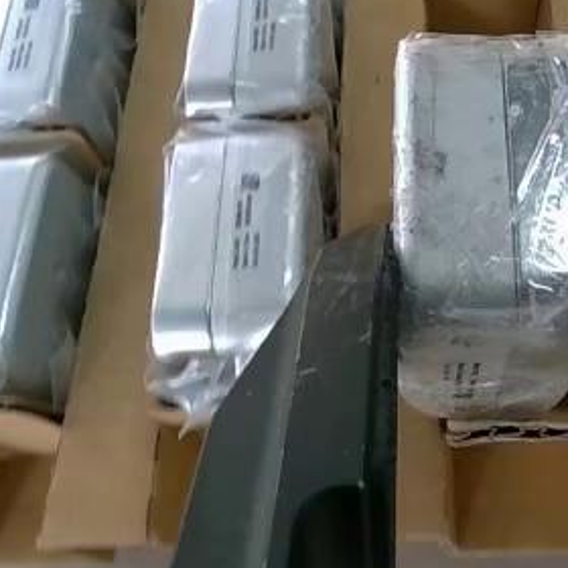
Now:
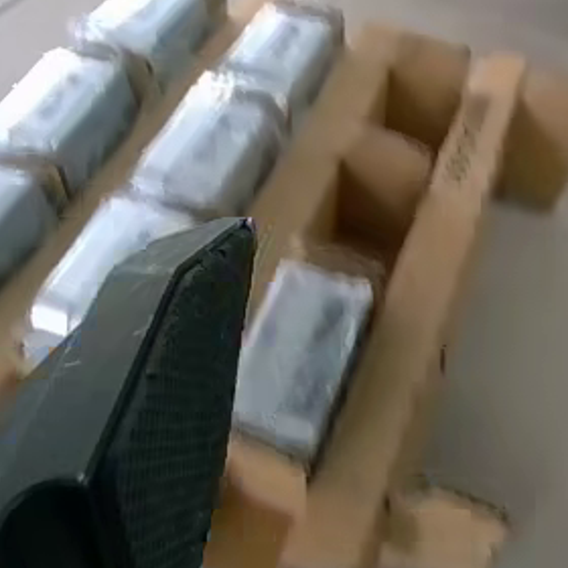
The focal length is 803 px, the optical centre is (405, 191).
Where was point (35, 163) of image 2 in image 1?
[43, 136]
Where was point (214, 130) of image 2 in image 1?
[261, 2]
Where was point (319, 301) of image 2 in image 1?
hidden
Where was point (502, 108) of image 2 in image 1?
out of view
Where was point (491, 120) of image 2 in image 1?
out of view
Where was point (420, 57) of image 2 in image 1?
out of view
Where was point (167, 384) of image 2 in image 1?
on the gripper
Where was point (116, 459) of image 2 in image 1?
on the gripper
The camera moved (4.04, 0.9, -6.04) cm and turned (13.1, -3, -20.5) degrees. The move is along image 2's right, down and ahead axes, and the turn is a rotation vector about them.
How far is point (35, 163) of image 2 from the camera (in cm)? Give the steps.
Same point in image 1: (43, 136)
Lens distortion: small
Corrected for the turn = (43, 136) rotated by (-13.1, 3, 20.5) degrees = (103, 203)
Shift in x = 103 − 35 = 68 px
Pixels from centre = 103 − 405 = -302 px
Depth = (focal length × move right − pixels from centre × move ahead) ÷ shift = (803 × 4.04 − (-302) × (-6.04)) ÷ 68 = (3244.12 − 1824.08) ÷ 68 = 1420.04 ÷ 68 = 20.9 cm
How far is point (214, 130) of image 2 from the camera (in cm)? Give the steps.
Same point in image 1: (261, 2)
Lens distortion: small
Corrected for the turn = (261, 2) rotated by (-13.1, 3, 20.5) degrees = (348, 156)
Shift in x = 348 − 214 = 134 px
Pixels from centre = 348 − 405 = -57 px
Depth = (focal length × move right − pixels from centre × move ahead) ÷ shift = (803 × 4.04 − (-57) × (-6.04)) ÷ 134 = (3244.12 − 344.28) ÷ 134 = 2899.84 ÷ 134 = 21.6 cm
